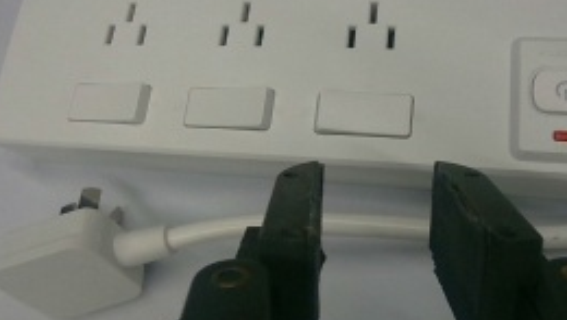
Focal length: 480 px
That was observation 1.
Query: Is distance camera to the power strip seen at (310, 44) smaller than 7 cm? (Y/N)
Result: N
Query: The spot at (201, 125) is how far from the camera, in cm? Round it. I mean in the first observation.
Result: 16 cm
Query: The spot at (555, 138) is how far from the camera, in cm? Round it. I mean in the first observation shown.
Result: 12 cm
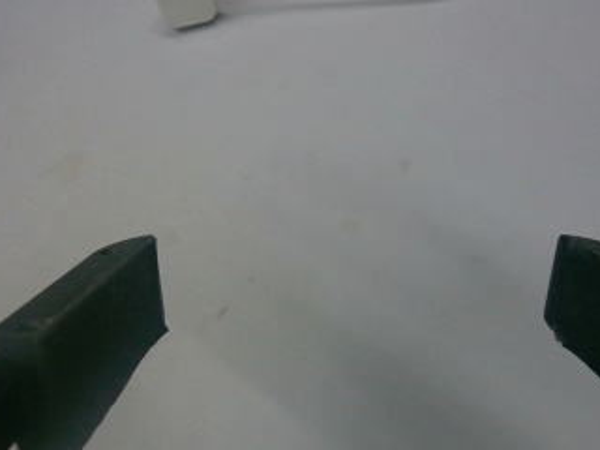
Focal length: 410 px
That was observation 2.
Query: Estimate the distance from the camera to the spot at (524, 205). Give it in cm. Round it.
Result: 18 cm
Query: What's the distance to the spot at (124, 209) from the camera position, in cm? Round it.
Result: 22 cm
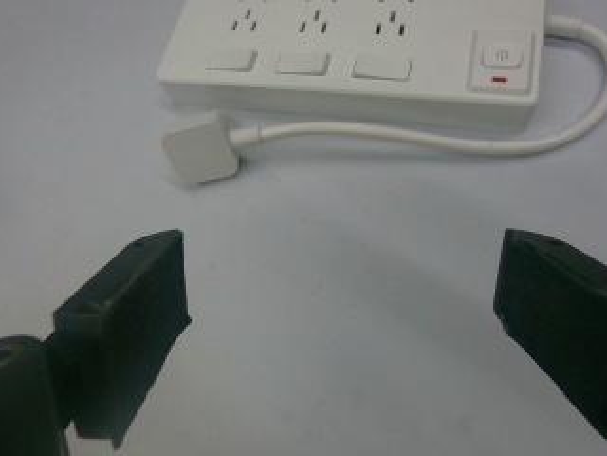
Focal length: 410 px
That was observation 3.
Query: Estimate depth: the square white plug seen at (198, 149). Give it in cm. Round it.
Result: 22 cm
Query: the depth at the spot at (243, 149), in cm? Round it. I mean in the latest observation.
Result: 23 cm
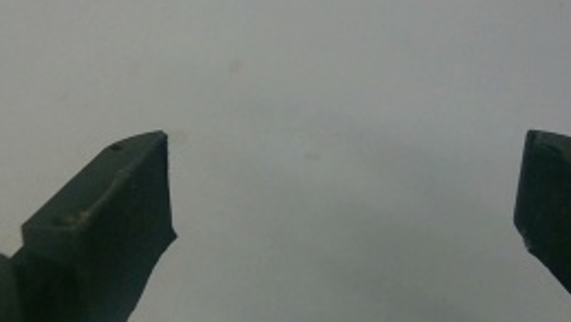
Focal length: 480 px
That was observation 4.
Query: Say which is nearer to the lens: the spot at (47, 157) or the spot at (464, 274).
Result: The spot at (464, 274)
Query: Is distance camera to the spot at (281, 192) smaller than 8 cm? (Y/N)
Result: N
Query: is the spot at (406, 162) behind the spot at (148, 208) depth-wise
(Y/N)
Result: Y
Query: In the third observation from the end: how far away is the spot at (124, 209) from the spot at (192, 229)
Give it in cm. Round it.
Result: 4 cm
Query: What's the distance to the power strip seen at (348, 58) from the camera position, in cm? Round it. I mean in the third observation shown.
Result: 22 cm
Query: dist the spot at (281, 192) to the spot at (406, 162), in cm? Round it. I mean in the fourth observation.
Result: 5 cm
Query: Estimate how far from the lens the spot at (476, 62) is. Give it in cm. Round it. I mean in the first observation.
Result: 14 cm
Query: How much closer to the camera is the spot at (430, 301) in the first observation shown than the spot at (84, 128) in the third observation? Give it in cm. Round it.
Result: 14 cm
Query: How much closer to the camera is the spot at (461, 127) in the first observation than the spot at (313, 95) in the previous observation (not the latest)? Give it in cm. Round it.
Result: 9 cm
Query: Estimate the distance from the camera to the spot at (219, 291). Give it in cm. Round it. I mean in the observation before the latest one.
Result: 22 cm
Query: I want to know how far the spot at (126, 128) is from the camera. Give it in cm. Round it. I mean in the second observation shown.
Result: 25 cm
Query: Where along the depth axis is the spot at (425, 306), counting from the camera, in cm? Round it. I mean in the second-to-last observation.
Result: 19 cm
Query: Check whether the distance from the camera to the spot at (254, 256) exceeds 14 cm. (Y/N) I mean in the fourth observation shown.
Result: Y
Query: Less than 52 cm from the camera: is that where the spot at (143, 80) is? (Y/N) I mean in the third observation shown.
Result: Y
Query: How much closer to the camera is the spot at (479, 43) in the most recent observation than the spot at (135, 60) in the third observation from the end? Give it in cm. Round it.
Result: 6 cm
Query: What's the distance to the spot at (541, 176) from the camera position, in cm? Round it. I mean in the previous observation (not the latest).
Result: 20 cm
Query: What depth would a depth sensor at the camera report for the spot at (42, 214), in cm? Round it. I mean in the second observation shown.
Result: 23 cm
